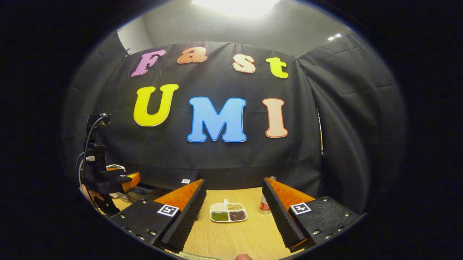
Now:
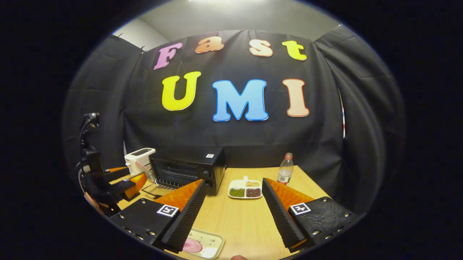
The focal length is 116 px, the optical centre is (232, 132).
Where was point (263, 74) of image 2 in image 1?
[243, 93]
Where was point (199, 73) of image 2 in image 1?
[176, 86]
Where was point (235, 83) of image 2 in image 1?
[213, 100]
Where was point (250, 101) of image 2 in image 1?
[228, 121]
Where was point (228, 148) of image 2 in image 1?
[204, 171]
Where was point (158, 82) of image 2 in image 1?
[132, 92]
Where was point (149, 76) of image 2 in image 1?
[126, 83]
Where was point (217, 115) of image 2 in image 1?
[192, 135]
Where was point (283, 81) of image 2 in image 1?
[263, 101]
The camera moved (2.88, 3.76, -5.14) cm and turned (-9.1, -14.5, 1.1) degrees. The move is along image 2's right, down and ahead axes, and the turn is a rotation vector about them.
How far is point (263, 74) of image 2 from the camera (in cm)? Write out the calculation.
Match in image 1: (243, 93)
Lens distortion: too large to triangulate
Depth ~ 66.5 cm
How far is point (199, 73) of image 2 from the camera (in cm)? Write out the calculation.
Match in image 1: (176, 86)
Lens distortion: too large to triangulate
Depth ~ 67.4 cm
